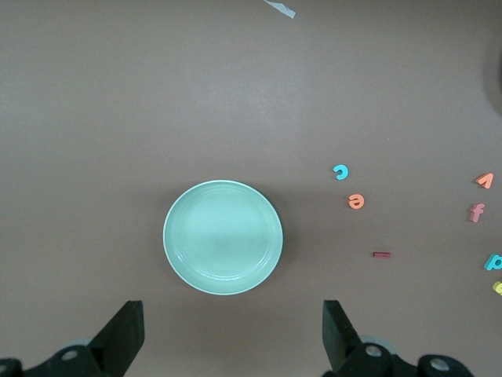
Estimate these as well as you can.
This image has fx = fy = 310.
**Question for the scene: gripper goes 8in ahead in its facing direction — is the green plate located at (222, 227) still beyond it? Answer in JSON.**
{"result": true}

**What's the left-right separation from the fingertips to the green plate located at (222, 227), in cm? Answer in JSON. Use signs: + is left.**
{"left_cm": 4.3}

